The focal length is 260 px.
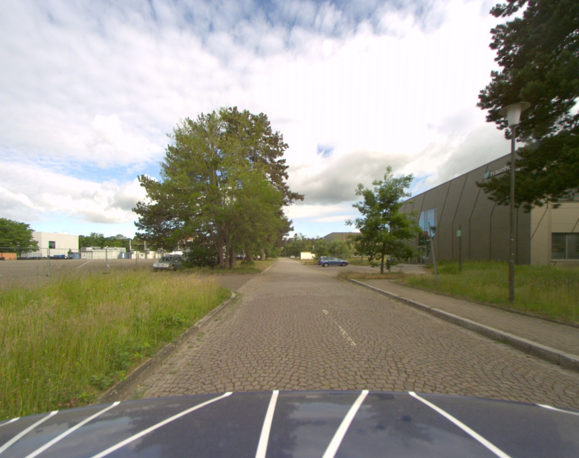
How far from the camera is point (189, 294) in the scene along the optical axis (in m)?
6.83

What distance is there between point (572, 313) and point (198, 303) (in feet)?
29.5

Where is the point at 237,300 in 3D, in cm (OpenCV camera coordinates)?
(-210, 283, 1014)

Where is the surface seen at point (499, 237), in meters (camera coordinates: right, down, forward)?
(18.61, 0.88, 24.73)

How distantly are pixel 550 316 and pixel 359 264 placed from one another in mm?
35639

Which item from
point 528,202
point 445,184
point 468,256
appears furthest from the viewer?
point 445,184

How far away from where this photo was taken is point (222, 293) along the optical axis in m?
9.41

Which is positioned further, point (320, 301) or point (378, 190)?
point (378, 190)

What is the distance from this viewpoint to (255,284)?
15413 mm

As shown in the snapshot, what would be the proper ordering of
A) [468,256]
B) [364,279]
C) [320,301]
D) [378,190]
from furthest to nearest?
[468,256] → [378,190] → [364,279] → [320,301]

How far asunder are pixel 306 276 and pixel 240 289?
8.55 m

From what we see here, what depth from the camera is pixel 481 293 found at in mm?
9239

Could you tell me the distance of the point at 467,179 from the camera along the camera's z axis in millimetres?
29448

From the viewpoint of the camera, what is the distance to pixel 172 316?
5688 millimetres

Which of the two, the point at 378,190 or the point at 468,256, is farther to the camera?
the point at 468,256

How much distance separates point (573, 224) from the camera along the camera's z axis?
21.7 meters

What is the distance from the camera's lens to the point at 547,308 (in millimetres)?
6765

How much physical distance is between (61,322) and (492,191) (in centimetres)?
1593

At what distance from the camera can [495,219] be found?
2518 cm

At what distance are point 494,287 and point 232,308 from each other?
9.58 metres

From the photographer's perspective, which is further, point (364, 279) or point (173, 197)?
point (173, 197)

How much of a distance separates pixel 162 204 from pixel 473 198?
30495mm

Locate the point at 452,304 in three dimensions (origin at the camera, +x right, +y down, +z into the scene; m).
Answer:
(5.42, 2.53, 8.93)
